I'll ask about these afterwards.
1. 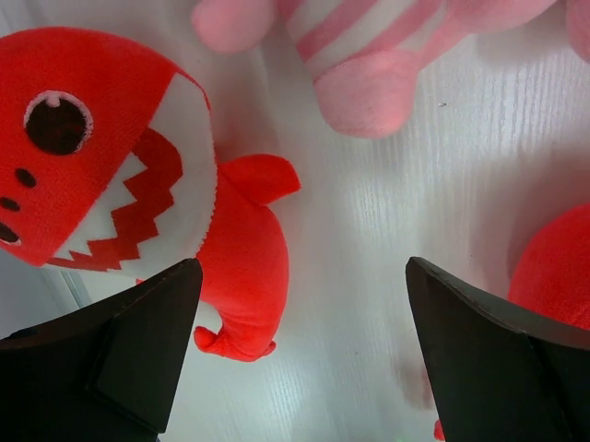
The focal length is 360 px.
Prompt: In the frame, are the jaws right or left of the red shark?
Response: right

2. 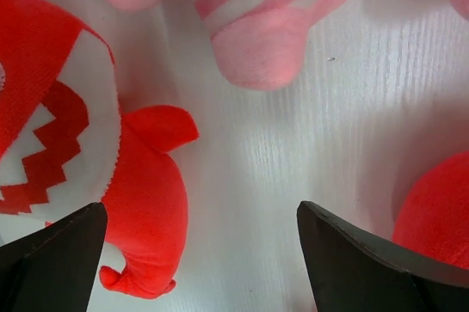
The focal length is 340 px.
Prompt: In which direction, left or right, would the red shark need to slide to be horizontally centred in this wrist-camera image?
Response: right

